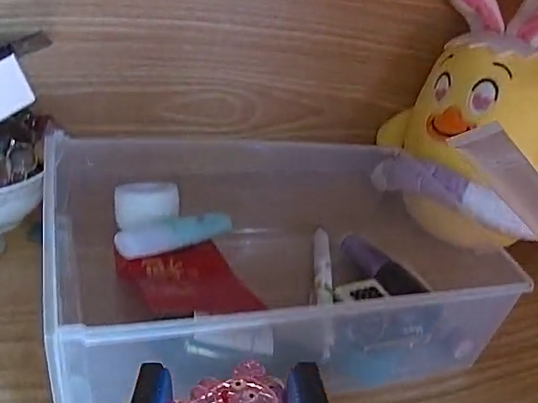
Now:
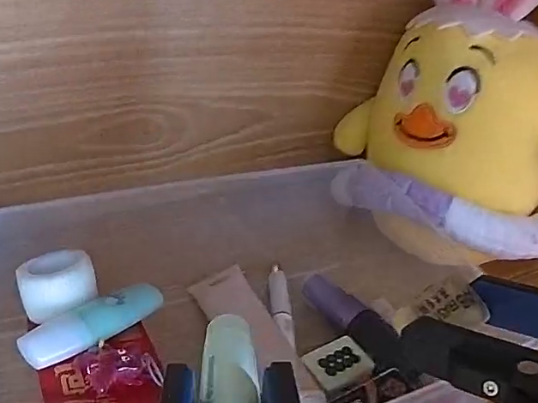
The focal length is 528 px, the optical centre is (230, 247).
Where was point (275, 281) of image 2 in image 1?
[318, 237]
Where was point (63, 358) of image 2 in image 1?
[150, 254]
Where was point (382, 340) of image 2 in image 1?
[403, 285]
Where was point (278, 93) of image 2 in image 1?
[333, 93]
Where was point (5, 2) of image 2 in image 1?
out of view
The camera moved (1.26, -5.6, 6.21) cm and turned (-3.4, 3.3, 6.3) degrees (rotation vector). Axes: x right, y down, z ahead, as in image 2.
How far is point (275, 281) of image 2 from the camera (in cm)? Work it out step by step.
Match in image 1: (318, 237)
Lens distortion: small
With the camera's turn undone = (318, 237) rotated by (3.4, -3.3, -6.3) degrees = (284, 198)
Parallax in y = 198 − 281 = -83 px
Pixels from centre = 198 − 247 = -49 px
Depth = (focal length × move down − pixels from centre × move ahead) / parallax = (528 × (-5.6) − (-49) × 6.21) / (-83) = (-2956.8 − (-304.29)) / (-83) = -2652.51 / (-83) = 32.0 cm
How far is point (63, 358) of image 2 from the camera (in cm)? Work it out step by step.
Match in image 1: (150, 254)
Lens distortion: too large to triangulate
Depth by eye ≈ 21.5 cm
